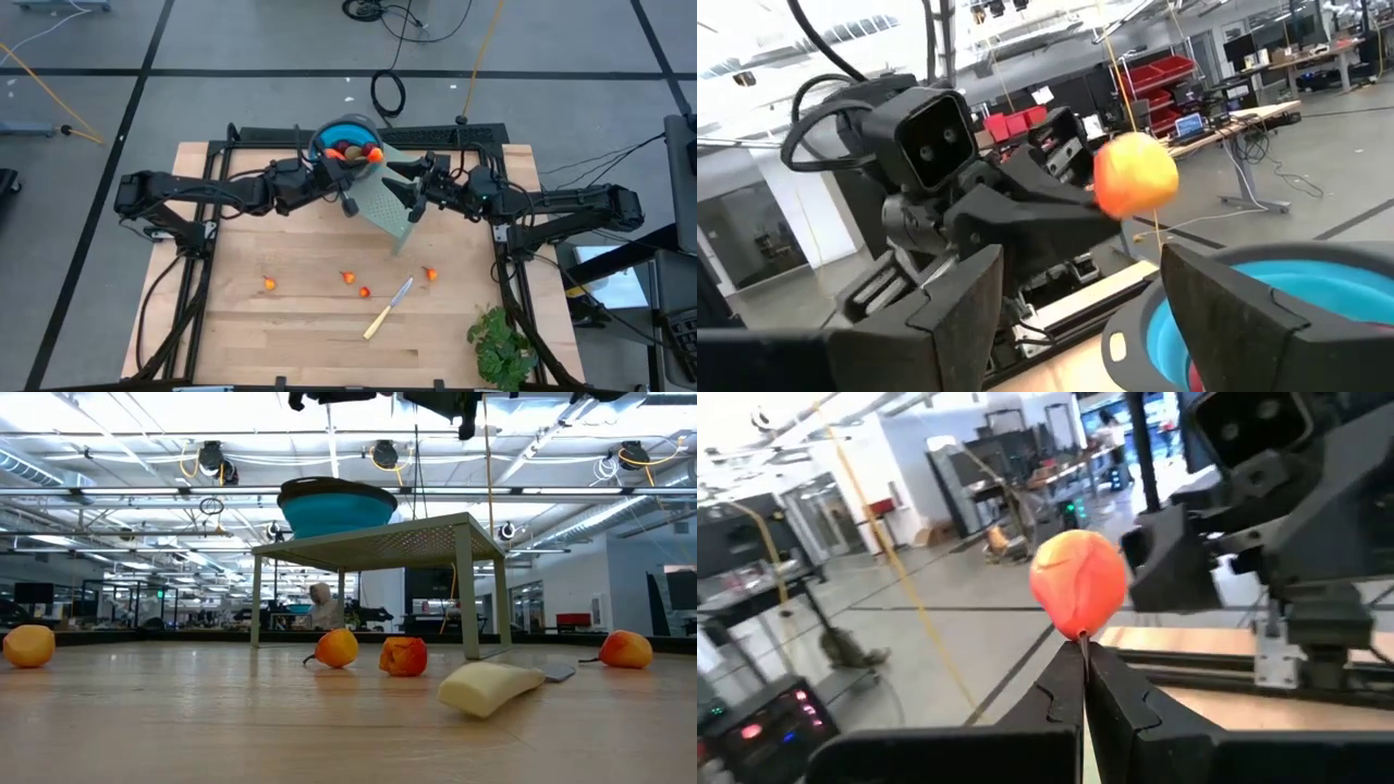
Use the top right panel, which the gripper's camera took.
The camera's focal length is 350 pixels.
1. Sideways adjustment for the held fruit at column 1135, row 178? No need to be exact.
Approximately 2cm right.
2. Still short of the held fruit at column 1135, row 178 after the jaws advance 4cm straight ahead?
no
3. Gripper frame: the held fruit at column 1135, row 178's up/down offset from the tool axis? No need to be exact.
Approximately 2cm up.
